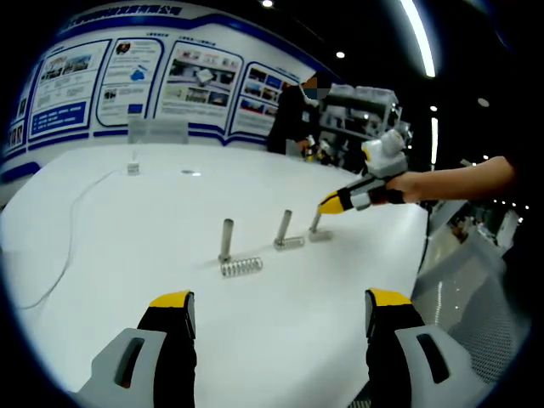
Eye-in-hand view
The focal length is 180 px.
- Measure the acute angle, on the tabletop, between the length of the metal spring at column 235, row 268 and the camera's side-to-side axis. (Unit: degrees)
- 31 deg.
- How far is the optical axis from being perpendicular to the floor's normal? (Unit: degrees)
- 22 deg.
